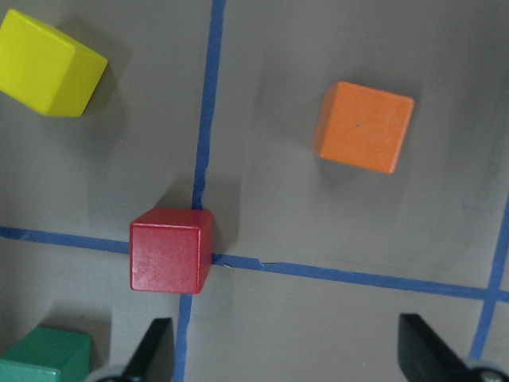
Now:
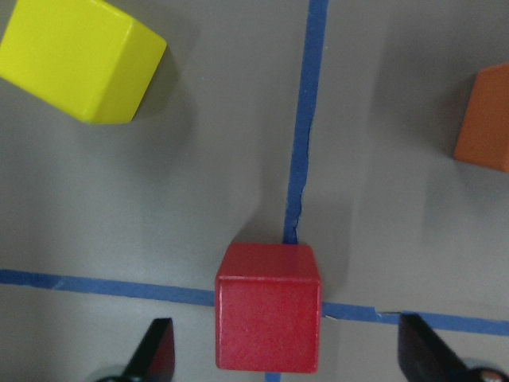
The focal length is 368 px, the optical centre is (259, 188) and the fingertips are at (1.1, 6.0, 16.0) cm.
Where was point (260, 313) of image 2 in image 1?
[160, 250]
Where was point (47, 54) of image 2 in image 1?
[17, 68]
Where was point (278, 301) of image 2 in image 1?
[173, 241]
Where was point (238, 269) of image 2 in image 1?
[148, 220]
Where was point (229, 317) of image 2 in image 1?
[139, 252]
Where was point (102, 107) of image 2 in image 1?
[55, 104]
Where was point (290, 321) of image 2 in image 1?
[181, 256]
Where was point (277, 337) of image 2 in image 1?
[172, 267]
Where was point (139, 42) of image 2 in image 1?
[82, 61]
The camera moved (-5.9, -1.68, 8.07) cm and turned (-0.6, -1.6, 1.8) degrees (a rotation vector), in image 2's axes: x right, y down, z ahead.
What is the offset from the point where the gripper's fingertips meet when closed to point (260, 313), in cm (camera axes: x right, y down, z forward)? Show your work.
Match in image 1: (160, 250)
Lens distortion: small
With the camera's turn undone = (160, 250) rotated by (0.6, 1.6, -1.8) degrees = (173, 249)
Shift in x = 173 - 260 = -87 px
Pixels from centre = 173 - 259 = -86 px
Depth = (focal length * move right - pixels from centre * move ahead) / shift = (368 * (-5.9) - (-86) * 8.07) / (-87) = (-2171.2 - (-694.02)) / (-87) = -1477.18 / (-87) = 17.0 cm
Right of the camera = (x - centre x) * depth / focal length = (260 - 259) * 17.0 / 368 = 0.0 cm
Down from the camera = (y - centre y) * depth / focal length = (313 - 188) * 17.0 / 368 = 5.8 cm
From the fingertips = (right, down, depth) - fingertips = (0.0, 5.8, 17.0) - (1.1, 6.0, 16.0) = (-1.1, -0.2, 1.0) cm
Would the fingertips close on that exact spot? maybe
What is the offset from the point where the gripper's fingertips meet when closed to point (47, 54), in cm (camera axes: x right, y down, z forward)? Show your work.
Match in image 1: (17, 68)
Lens distortion: small
With the camera's turn undone = (17, 68) rotated by (0.6, 1.6, -1.8) degrees = (27, 73)
Shift in x = 27 - 47 = -20 px
Pixels from centre = 27 - 259 = -232 px
Depth = (focal length * move right - pixels from centre * move ahead) / shift = (368 * (-5.9) - (-232) * 8.07) / (-20) = (-2171.2 - (-1872.24)) / (-20) = -298.96 / (-20) = 14.9 cm
Right of the camera = (x - centre x) * depth / focal length = (47 - 259) * 14.9 / 368 = -8.6 cm
Down from the camera = (y - centre y) * depth / focal length = (54 - 188) * 14.9 / 368 = -5.4 cm
From the fingertips = (right, down, depth) - fingertips = (-8.6, -5.4, 14.9) - (1.1, 6.0, 16.0) = (-9.7, -11.4, -1.1) cm
Would the fingertips close on that exact spot? no
